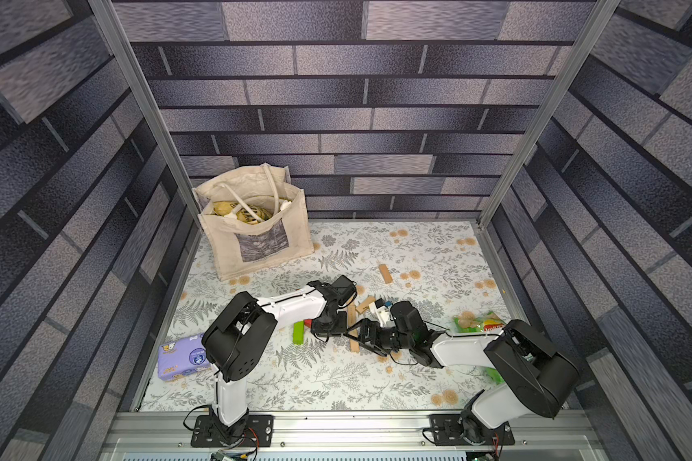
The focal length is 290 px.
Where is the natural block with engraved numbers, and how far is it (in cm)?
(352, 312), 96.1 cm
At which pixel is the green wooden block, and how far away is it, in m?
(298, 327), 0.914 m
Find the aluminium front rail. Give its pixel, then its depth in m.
(330, 430), 0.773 m
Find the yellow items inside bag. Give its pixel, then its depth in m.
(221, 208), 0.923 m
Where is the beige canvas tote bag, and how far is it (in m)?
(252, 217), 0.912 m
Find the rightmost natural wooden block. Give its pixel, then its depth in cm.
(385, 272), 107.2 cm
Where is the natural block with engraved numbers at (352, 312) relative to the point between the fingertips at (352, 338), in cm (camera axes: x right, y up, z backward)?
0.9, 5.6, -9.1
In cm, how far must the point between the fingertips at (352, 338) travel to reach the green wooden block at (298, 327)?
16.9
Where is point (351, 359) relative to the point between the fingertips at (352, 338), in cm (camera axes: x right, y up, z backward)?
-0.2, -6.3, -0.6
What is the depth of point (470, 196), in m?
1.189
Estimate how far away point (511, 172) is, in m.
1.069
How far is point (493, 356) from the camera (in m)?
0.487
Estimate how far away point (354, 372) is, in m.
0.852
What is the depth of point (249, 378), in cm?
84.2
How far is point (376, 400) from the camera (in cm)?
80.4
